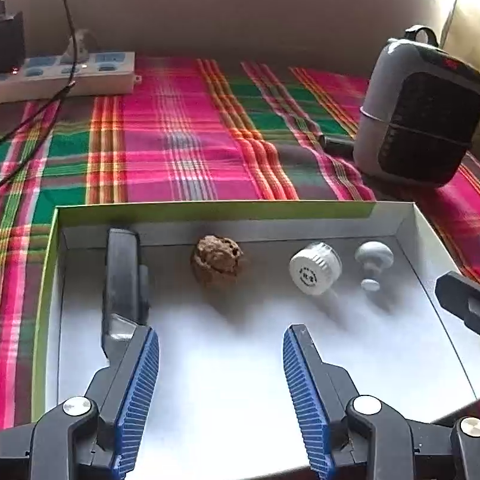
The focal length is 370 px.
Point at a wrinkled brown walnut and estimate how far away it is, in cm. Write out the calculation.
Position in the image: (218, 257)
Edges: (190, 260), (242, 260)
Apparent span = 242 - 190 = 52 px
Actual span: about 2.8 cm
Distance from the camera = focal length * actual span / apparent span = 370 * 2.8 / 52 = 19.9 cm
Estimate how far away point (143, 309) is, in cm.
16.9
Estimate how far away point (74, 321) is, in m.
0.180
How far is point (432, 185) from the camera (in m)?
0.311
